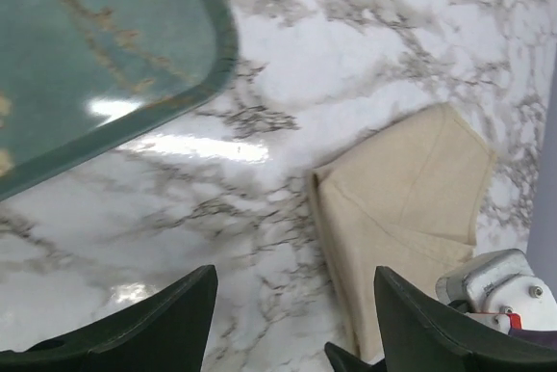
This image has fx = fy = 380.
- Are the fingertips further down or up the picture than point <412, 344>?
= Up
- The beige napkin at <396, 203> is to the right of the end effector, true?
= Yep
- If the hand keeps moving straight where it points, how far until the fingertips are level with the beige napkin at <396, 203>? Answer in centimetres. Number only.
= 21.0
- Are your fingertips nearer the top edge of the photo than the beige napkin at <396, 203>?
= Nope
